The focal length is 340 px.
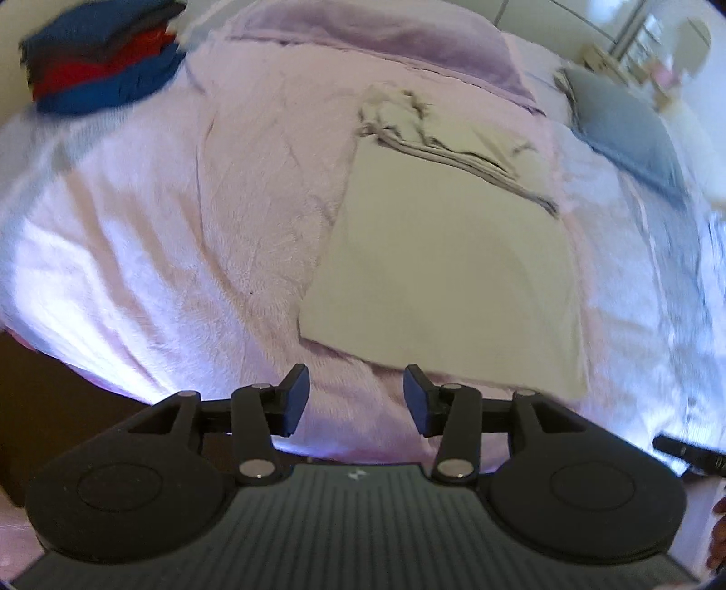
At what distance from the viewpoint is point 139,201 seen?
1.051 ft

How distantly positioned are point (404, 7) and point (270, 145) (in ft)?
1.767

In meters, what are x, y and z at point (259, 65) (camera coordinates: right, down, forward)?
(-0.185, -0.425, 0.515)

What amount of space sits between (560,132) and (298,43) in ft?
2.046

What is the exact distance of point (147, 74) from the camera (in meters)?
0.407

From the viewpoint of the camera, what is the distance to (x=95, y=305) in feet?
0.812

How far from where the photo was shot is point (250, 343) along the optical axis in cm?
28.0

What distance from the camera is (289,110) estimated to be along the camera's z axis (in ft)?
1.555

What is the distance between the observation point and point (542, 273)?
16.59 inches

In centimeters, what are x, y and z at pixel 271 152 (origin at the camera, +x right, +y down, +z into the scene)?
(-11.6, -18.4, 41.4)

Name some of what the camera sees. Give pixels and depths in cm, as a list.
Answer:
- beige garment (445,272): 38.2 cm
- grey-blue pillow (625,132): 59.9 cm
- bed (181,253): 30.0 cm
- lilac pillow (386,36): 57.2 cm

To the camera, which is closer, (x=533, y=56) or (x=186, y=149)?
(x=186, y=149)

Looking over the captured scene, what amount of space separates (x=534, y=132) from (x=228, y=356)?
2.361 feet

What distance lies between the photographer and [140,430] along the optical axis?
2.68 inches

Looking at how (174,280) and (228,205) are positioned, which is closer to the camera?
(174,280)

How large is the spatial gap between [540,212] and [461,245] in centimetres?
19.5

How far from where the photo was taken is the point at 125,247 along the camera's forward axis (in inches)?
11.11
